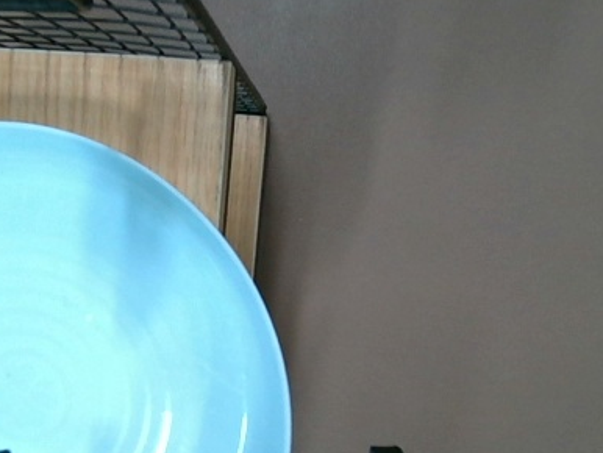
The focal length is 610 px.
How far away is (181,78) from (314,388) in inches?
8.96

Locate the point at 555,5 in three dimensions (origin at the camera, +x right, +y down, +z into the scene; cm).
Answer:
(13.4, -11.8, 34.0)

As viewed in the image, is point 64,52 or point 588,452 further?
point 588,452

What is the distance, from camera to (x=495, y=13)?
34.1cm

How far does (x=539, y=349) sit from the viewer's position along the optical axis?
35.5 centimetres

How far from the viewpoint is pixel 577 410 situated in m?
0.36

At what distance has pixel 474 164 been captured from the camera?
0.35 m

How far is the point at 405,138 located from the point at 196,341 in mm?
200

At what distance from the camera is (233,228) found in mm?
329

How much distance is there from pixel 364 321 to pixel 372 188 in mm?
77

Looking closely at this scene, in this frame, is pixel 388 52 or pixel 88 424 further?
pixel 388 52

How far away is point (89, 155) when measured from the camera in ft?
0.56

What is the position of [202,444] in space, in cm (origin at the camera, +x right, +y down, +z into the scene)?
(-3.3, 7.1, 19.4)

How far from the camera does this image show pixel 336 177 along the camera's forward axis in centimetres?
34.9

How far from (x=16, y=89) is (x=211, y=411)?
0.12 m

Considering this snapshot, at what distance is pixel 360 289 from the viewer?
354 millimetres

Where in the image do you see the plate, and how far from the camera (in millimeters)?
[10, 361], 192 millimeters
